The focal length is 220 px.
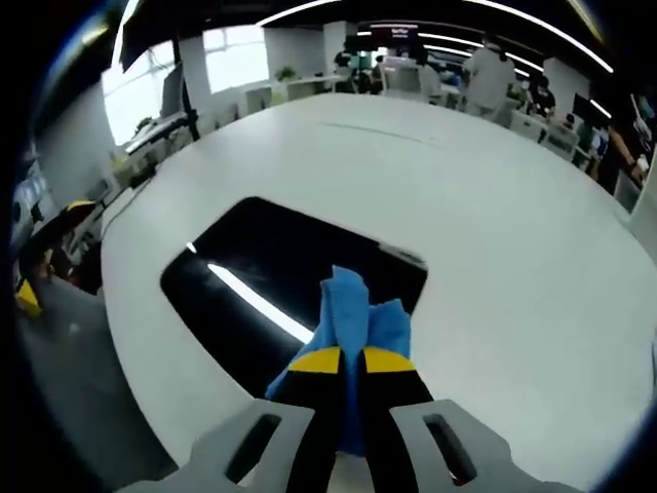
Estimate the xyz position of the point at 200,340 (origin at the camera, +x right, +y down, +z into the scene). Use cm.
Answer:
(-10.8, 6.8, 13.1)

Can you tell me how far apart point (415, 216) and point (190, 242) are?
0.826 feet

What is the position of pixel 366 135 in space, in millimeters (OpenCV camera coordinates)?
(53, -243, 402)

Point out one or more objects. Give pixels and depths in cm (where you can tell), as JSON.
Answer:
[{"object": "dark rectangular mirror", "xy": [276, 297]}, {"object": "crumpled blue cleaning cloth", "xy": [354, 318], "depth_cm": 11.1}]

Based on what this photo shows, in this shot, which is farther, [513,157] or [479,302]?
[513,157]

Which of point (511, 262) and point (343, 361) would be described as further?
point (511, 262)

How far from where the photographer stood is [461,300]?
15.2cm

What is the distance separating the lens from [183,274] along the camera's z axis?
173mm

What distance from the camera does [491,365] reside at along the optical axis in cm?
11.3

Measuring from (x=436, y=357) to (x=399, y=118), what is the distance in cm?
61.1

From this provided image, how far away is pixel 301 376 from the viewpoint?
0.073m

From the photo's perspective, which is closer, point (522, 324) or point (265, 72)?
point (522, 324)

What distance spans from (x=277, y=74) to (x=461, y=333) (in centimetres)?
481.9

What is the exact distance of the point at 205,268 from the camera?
178mm

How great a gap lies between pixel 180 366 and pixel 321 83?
4.845 meters

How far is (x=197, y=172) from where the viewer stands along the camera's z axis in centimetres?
35.2

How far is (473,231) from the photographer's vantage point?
203 millimetres

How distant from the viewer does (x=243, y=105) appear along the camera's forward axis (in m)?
3.516
